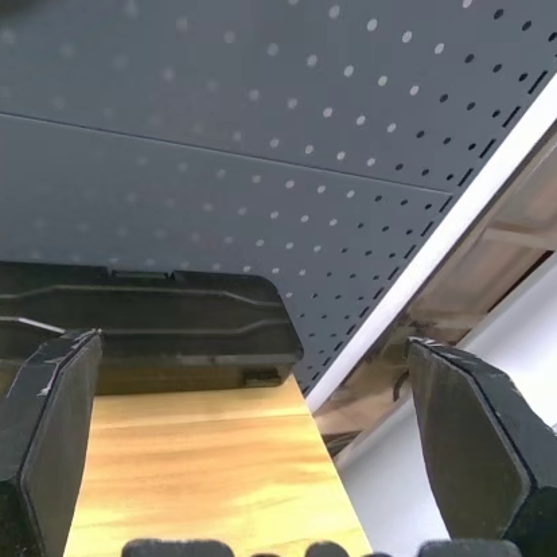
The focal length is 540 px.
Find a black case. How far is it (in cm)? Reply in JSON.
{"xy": [132, 330], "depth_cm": 30.9}
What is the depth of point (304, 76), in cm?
28.0
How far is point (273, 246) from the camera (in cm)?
36.6
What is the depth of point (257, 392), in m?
0.360
